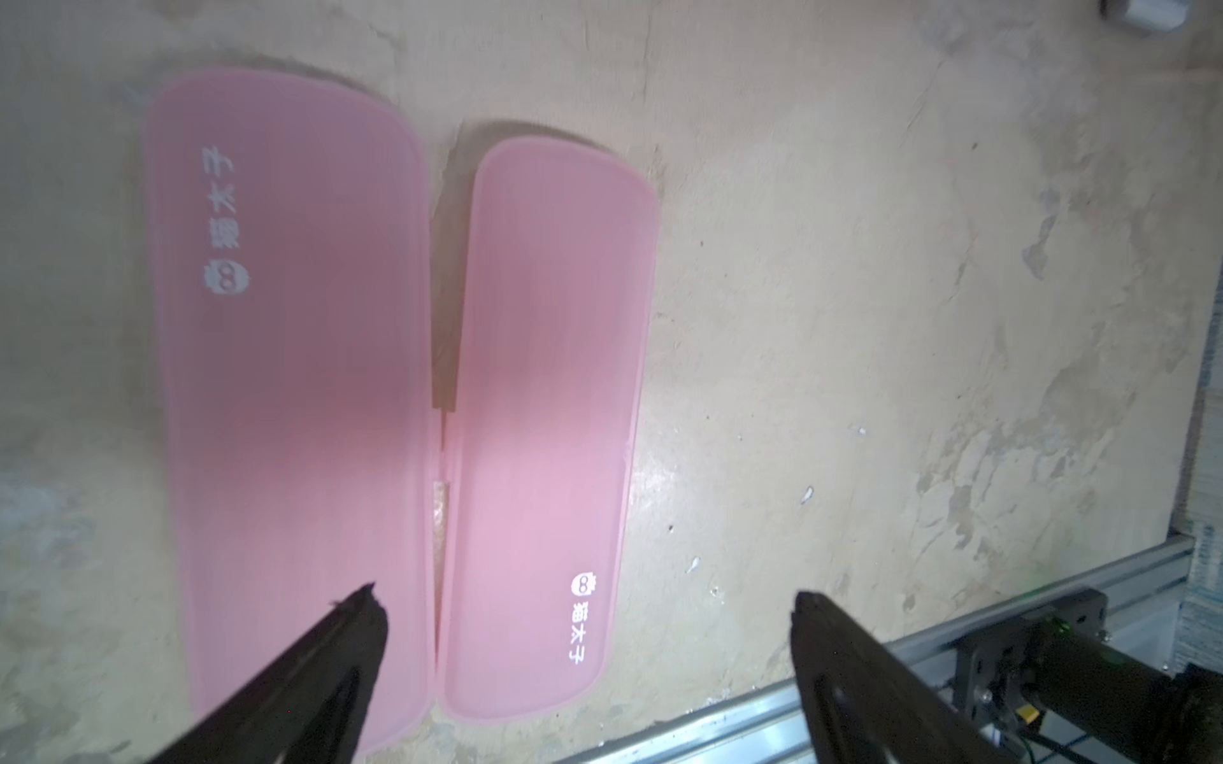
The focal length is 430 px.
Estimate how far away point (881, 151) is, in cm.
23.3
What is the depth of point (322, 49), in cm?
14.1
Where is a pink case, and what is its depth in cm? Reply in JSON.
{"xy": [541, 425], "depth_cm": 16.7}
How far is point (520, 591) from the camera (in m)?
0.169
